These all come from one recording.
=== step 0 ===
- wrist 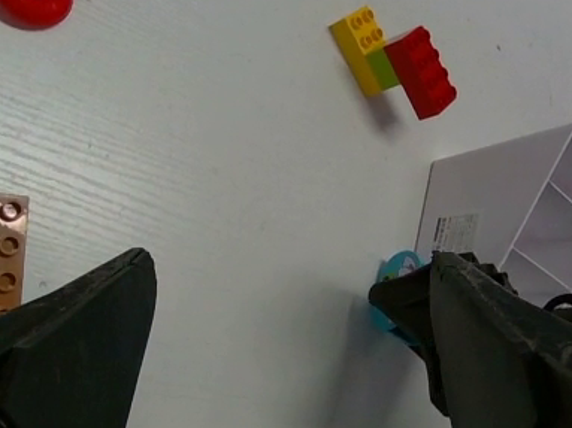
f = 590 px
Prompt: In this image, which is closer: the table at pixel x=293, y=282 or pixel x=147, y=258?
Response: pixel x=147, y=258

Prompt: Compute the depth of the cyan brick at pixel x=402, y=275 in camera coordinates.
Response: 43 cm

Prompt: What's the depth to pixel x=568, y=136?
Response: 41 cm

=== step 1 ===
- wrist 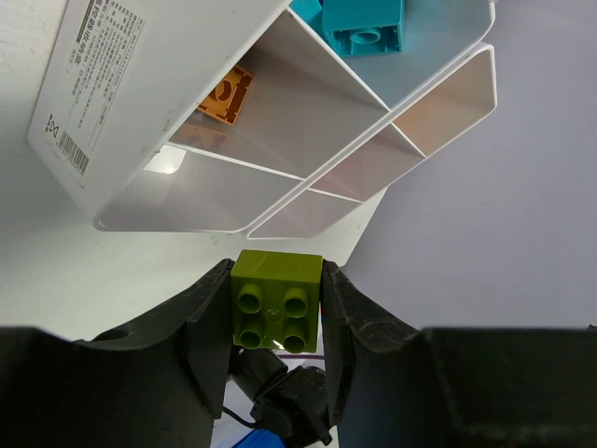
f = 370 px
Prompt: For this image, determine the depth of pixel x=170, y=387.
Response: 7 cm

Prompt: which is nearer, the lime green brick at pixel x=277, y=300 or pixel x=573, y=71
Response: the lime green brick at pixel x=277, y=300

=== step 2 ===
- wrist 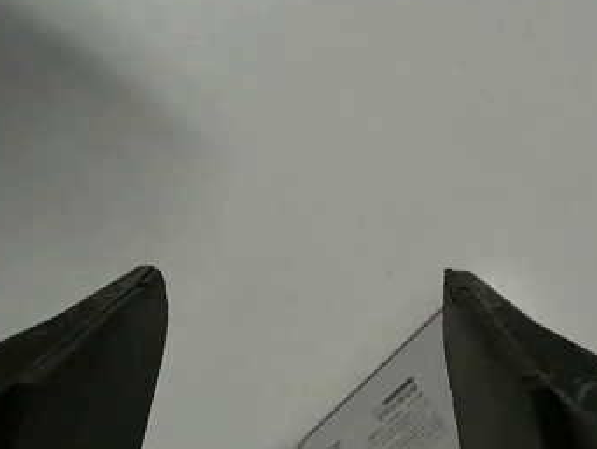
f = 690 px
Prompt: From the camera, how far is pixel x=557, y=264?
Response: 42 cm

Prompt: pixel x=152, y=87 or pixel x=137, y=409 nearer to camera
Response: pixel x=137, y=409

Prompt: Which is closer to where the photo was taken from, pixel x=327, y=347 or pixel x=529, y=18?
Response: pixel x=529, y=18

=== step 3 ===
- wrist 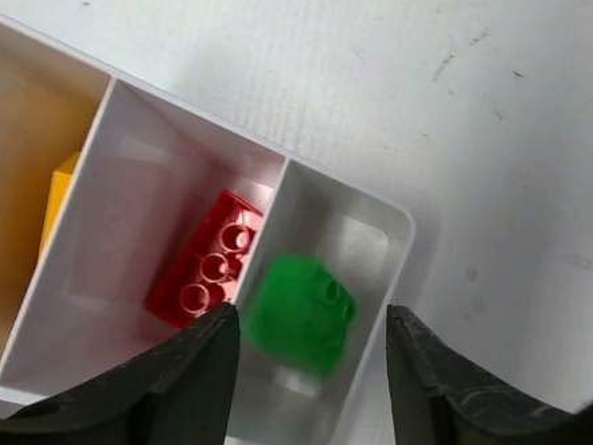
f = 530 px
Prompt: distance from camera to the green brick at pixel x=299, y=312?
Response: 20 cm

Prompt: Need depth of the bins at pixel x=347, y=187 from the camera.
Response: 18 cm

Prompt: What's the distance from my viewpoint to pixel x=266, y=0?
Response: 27 cm

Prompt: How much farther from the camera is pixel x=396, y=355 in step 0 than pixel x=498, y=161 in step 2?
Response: 11 cm

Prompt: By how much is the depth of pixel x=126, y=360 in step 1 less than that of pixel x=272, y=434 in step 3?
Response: 14 cm

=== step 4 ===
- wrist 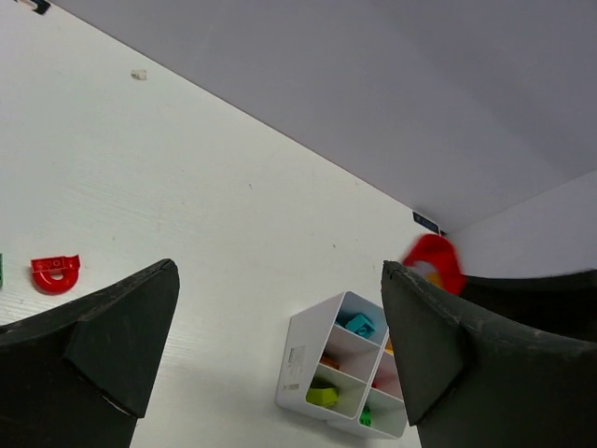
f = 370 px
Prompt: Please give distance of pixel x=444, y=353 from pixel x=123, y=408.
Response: 9 cm

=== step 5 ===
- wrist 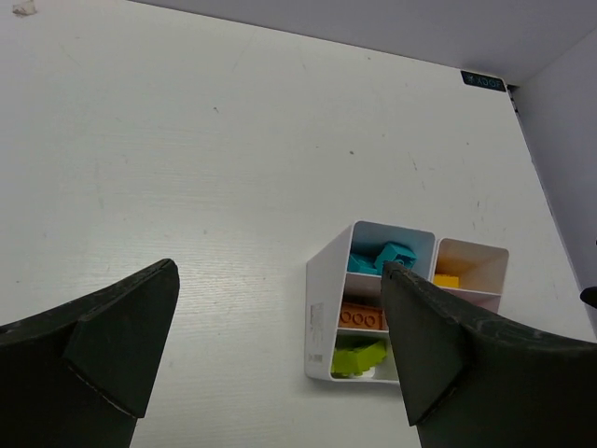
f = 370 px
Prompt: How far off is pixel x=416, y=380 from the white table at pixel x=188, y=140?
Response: 43 cm

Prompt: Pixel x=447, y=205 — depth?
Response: 58 cm

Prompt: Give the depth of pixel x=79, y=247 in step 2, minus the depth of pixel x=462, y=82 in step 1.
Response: 5 cm

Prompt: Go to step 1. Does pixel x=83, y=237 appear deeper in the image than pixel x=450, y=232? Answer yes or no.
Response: no

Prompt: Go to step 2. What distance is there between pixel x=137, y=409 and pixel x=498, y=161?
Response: 27 cm

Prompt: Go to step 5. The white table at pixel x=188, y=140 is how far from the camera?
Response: 47 cm

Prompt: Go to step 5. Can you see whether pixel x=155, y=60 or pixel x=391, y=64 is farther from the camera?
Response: pixel x=391, y=64

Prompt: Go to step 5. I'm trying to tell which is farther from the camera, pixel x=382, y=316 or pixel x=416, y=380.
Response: pixel x=382, y=316

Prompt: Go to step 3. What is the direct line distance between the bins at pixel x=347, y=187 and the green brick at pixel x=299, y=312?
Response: 5 cm

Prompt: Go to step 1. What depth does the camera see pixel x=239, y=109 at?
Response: 22 cm

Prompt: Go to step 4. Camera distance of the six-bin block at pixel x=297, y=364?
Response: 52 cm

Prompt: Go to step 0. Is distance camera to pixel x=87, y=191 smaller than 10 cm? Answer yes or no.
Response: no

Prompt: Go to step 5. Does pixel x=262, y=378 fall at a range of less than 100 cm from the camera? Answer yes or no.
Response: yes

